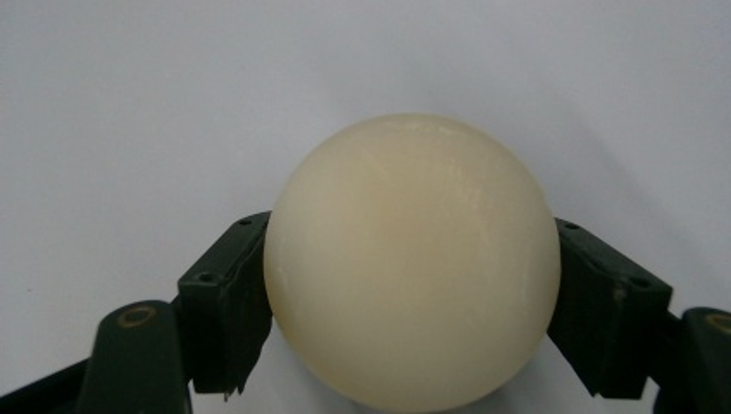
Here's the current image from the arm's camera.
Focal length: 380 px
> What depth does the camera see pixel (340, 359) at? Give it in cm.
6.7 centimeters
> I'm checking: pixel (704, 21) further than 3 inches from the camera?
yep
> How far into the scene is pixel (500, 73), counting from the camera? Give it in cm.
13.9 centimeters
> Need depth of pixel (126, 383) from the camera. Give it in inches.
1.9 inches
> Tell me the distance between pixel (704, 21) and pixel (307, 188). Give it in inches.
6.6 inches
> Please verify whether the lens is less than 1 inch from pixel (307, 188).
nope
